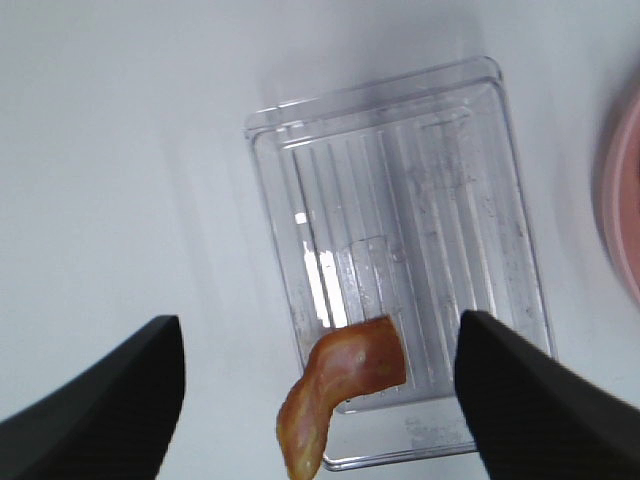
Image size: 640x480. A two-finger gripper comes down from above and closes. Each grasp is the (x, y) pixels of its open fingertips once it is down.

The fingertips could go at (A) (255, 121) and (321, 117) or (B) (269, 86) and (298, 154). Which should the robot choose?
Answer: B

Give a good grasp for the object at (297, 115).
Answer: [[274, 88], [302, 149]]

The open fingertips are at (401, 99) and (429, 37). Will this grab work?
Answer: No

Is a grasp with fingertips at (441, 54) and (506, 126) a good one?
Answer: Yes

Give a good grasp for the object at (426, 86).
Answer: [[439, 123], [472, 45]]

